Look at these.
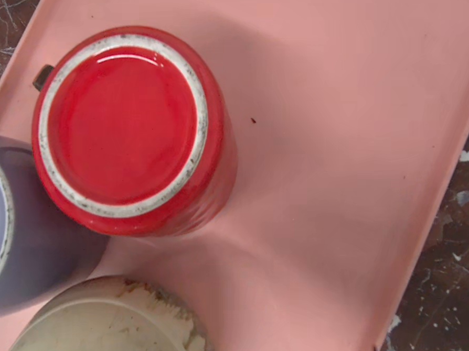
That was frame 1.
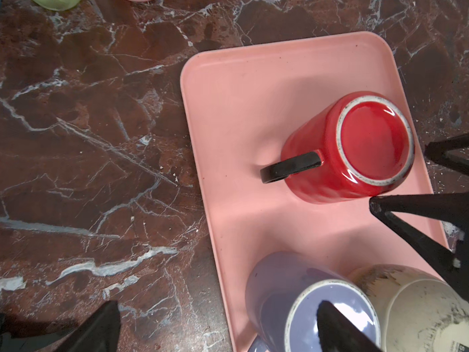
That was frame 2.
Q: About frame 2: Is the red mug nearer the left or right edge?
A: right
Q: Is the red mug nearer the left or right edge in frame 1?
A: left
